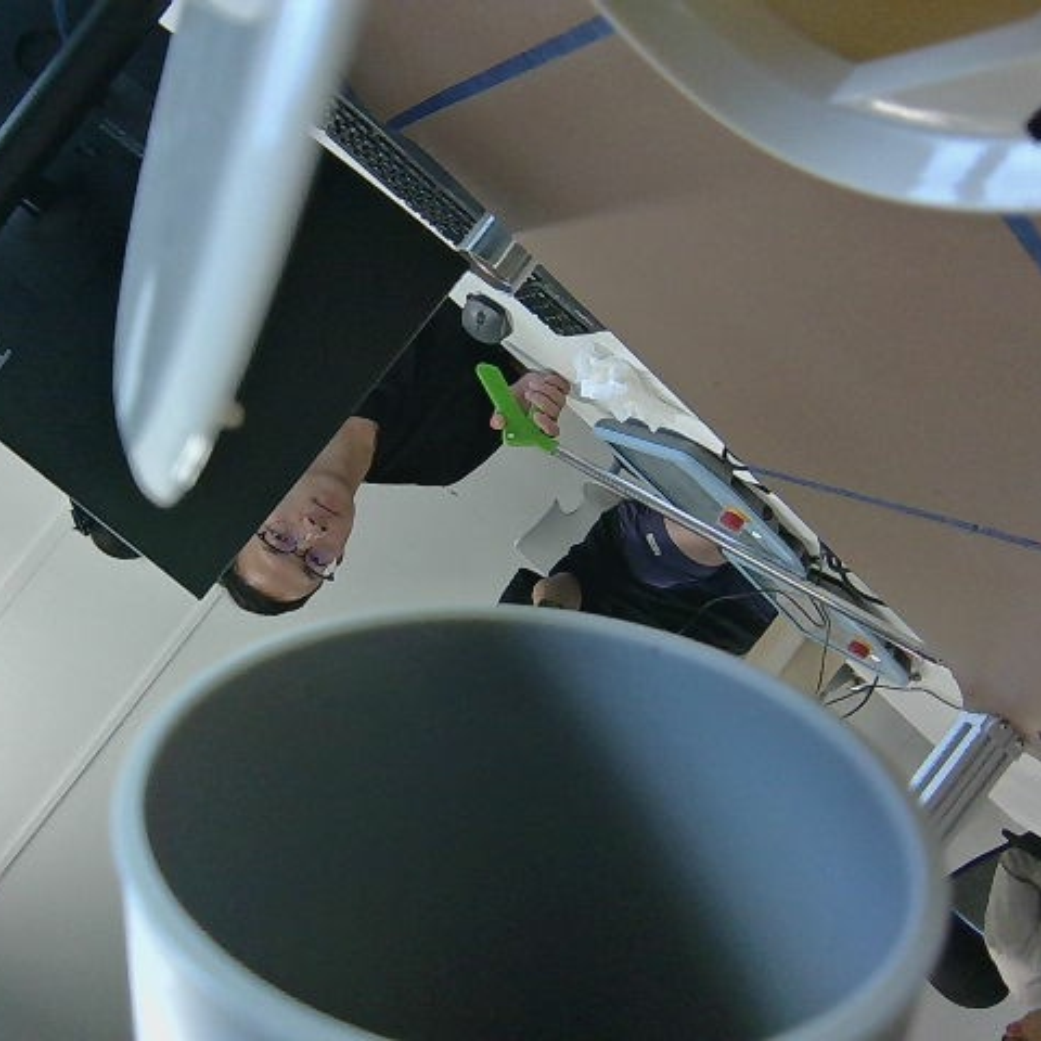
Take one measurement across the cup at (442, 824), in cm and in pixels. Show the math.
Physical size ≈ 9.0 cm
Edge pixels: (113, 824), (920, 824)
Size in the image = 920 - 113 = 807 px
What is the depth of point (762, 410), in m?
0.702
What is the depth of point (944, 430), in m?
0.541
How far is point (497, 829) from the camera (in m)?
0.152
